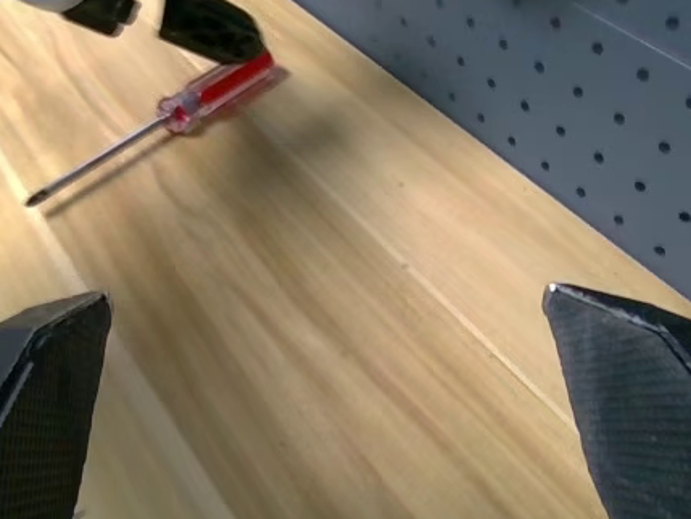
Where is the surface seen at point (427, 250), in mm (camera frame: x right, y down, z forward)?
(42, -5, 341)

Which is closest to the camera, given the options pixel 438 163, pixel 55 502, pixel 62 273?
pixel 55 502

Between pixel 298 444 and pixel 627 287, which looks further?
pixel 627 287

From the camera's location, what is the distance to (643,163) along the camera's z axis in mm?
343

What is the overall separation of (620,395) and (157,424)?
8.82 inches

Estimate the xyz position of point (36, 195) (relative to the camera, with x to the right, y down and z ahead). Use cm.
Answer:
(-17.5, -3.6, 33.9)

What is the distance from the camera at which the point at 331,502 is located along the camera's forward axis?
0.255 m

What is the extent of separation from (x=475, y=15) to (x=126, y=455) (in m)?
0.304

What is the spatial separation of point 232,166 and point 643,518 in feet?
1.049

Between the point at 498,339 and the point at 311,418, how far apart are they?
98mm

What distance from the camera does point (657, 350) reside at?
0.260 feet

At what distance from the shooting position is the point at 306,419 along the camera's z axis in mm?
276

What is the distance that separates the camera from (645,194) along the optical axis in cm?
35.1

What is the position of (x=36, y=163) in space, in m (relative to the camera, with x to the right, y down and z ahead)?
(-0.186, -0.058, 0.361)

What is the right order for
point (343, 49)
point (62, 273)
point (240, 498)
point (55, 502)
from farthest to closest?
point (343, 49) > point (62, 273) > point (240, 498) > point (55, 502)

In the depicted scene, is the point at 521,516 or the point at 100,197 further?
the point at 100,197

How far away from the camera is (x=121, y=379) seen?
280 mm

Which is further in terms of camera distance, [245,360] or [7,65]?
[7,65]

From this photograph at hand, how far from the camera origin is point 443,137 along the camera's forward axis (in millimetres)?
395

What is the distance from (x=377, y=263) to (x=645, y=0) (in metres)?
0.168

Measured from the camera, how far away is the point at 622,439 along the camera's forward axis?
0.086m

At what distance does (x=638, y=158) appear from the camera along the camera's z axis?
34.3cm

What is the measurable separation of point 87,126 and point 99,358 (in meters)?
0.331
